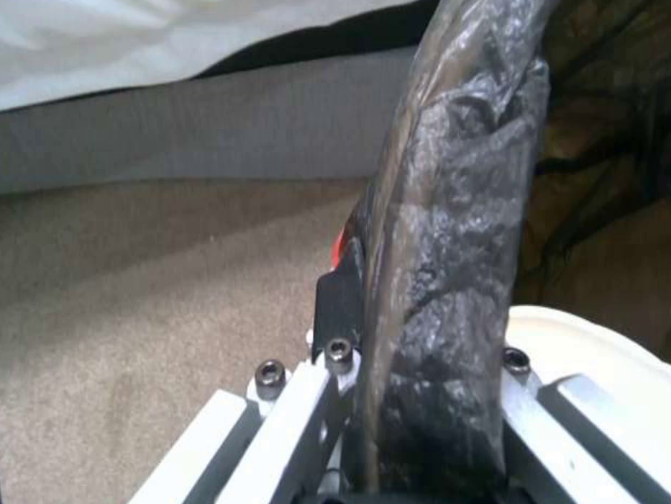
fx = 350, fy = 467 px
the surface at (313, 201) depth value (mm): 578
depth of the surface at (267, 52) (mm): 427
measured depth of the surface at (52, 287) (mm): 455
